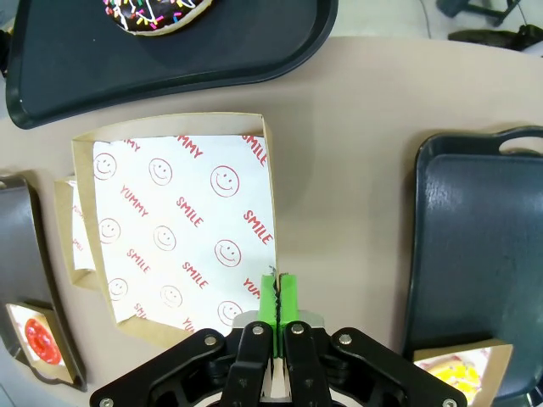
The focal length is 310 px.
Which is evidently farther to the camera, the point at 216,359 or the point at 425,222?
the point at 425,222

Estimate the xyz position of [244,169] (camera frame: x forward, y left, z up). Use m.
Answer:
(0.154, 0.014, 0.021)

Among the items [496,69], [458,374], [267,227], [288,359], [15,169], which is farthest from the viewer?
[15,169]

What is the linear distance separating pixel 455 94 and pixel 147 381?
32.7 cm

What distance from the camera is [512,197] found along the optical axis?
257 mm

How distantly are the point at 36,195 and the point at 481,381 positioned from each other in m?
0.651

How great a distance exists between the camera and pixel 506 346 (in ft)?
0.843

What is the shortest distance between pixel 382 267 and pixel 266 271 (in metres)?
0.182

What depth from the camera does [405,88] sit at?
0.263 metres

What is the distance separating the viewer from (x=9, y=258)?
40.9 cm

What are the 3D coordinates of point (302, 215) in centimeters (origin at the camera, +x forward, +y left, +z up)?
(30.4, -3.0, -0.5)

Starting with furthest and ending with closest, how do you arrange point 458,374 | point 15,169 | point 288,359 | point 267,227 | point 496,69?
point 15,169 → point 458,374 → point 496,69 → point 267,227 → point 288,359

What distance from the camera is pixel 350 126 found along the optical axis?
27.9 centimetres

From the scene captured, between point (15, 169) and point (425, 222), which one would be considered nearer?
point (425, 222)

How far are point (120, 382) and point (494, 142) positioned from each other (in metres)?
0.326

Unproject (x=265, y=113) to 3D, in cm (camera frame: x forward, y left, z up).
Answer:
(29.1, 0.6, 9.5)

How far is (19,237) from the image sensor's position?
0.390 m

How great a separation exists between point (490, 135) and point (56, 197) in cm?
50.1

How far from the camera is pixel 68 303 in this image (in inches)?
15.53

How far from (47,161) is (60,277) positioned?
0.176 metres

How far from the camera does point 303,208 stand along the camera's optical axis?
302 millimetres

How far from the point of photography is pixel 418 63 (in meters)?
0.255

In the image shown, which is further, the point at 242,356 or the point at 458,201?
the point at 458,201
